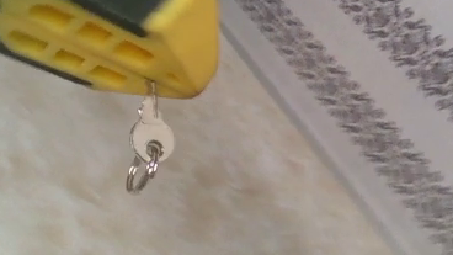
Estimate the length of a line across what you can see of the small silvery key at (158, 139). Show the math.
Real span ≈ 1.3 cm
Edges: (130, 136), (174, 141)
Apparent span = √((174 − 130)² + (141 − 136)²) = 44 px
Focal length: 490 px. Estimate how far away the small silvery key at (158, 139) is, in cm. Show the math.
Depth = focal length × real span / apparent span = 490 × 1.3 / 44 = 14.5 cm
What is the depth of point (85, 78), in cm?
15.2
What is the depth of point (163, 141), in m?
0.145
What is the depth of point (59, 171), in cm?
48.7
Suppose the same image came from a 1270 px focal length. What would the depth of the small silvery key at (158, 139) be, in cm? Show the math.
Depth = focal length × real span / apparent span = 1270 × 1.3 / 44 = 37.5 cm
